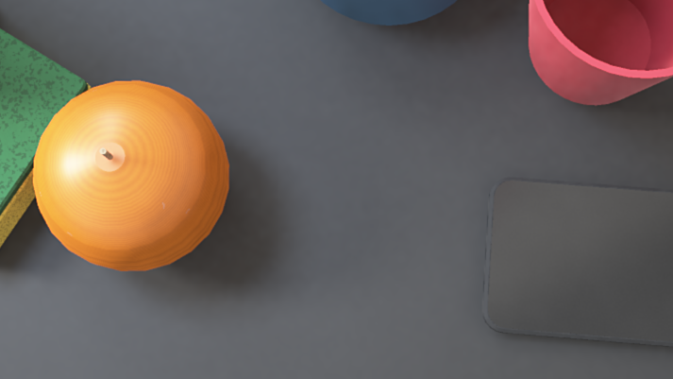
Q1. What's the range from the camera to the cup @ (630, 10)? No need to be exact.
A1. Around 460mm.

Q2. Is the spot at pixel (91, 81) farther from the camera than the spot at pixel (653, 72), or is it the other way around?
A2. The spot at pixel (91, 81).

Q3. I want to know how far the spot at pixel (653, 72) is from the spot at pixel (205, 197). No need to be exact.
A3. Around 187mm.

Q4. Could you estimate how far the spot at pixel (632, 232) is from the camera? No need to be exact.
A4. Around 436mm.

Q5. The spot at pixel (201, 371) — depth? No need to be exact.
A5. Around 441mm.

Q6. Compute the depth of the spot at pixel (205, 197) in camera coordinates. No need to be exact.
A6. Around 399mm.

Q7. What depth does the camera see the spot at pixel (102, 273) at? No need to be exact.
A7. Around 451mm.

